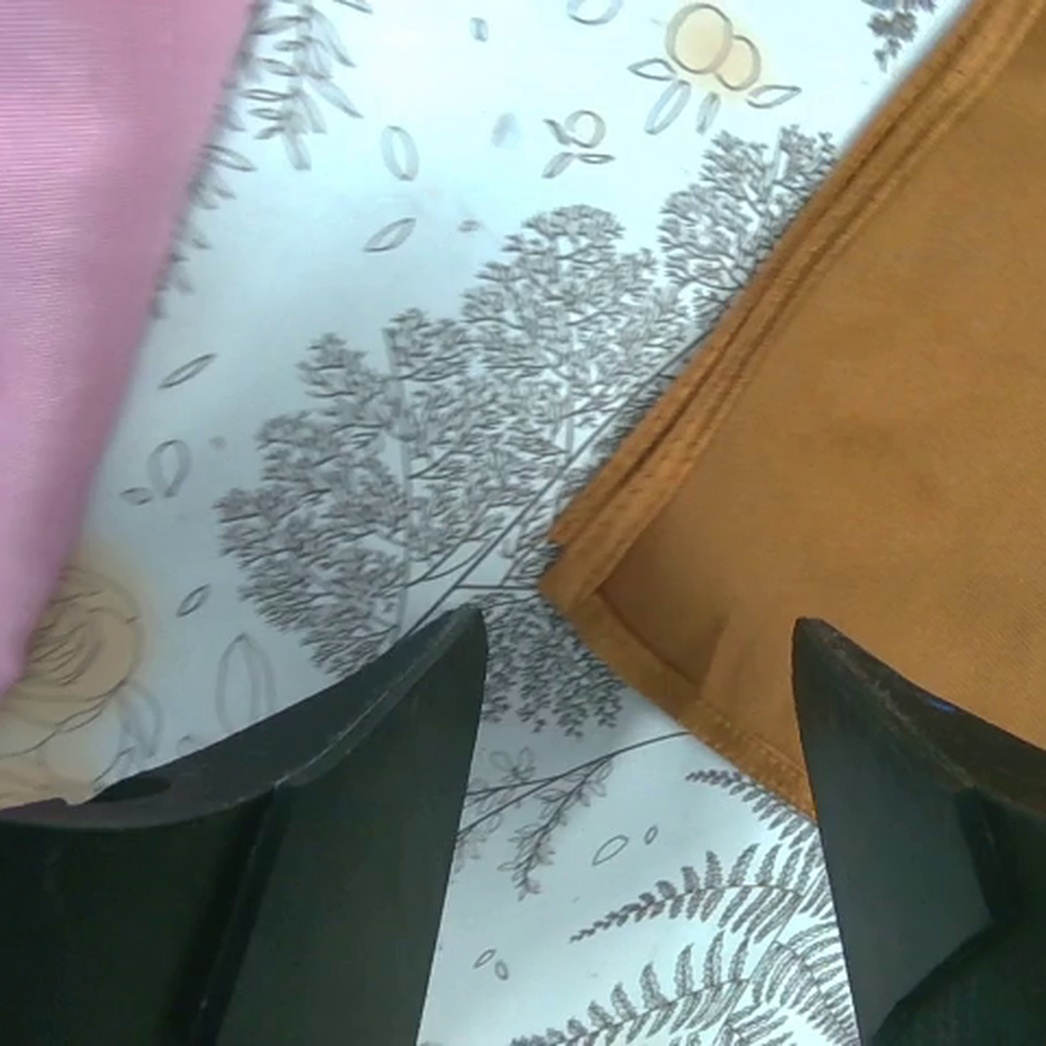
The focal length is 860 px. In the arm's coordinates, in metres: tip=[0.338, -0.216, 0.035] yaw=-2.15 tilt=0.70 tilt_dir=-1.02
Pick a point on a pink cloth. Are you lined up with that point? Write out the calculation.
Pink cloth: pixel (90, 96)
Where the gripper would land, going straight down: (613, 611)
Offset right in the picture ≈ -0.070 m
Offset up in the picture ≈ 0.078 m
Picture right, in the arm's axes = (cos(yaw), sin(yaw)) = (cos(-2.15), sin(-2.15)) = (-0.547, -0.837)
Picture up, in the arm's axes = (-sin(yaw), cos(yaw)) = (0.837, -0.547)
Move = offset right * picture right + offset up * picture up = -0.070 * (-0.547, -0.837) + 0.078 * (0.837, -0.547) = (0.104, 0.016) m
New position = tip + move = (0.338, -0.216) + (0.104, 0.016) = (0.442, -0.200) m
Length of the move = sqrt(0.104^2 + 0.016^2) = 0.105 m
Lined up (within 0.02 m)? 0.105 >= 0.02, so no
